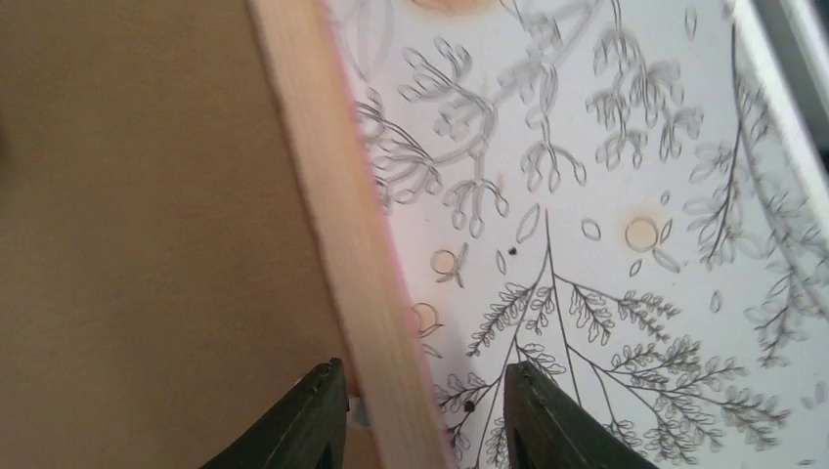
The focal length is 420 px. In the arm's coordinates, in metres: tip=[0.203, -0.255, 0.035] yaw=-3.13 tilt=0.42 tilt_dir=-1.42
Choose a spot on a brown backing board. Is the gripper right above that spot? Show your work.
Brown backing board: at (297, 39)
Where the gripper would land: (427, 368)
Gap right in the picture ≈ -0.032 m
Gap up in the picture ≈ 0.083 m
Picture right, in the arm's axes = (cos(yaw), sin(yaw)) = (cos(-3.13), sin(-3.13)) = (-1.000, -0.012)
Picture up, in the arm's axes = (-sin(yaw), cos(yaw)) = (0.012, -1.000)
Move = gap right * picture right + gap up * picture up = -0.032 * (-1.000, -0.012) + 0.083 * (0.012, -1.000) = (0.033, -0.083) m
New position = tip + move = (0.203, -0.255) + (0.033, -0.083) = (0.236, -0.338) m
Distance to move = sqrt(0.033^2 + (-0.083)^2) = 0.089 m
Lined up (within 0.02 m)? 0.089 >= 0.02, so no
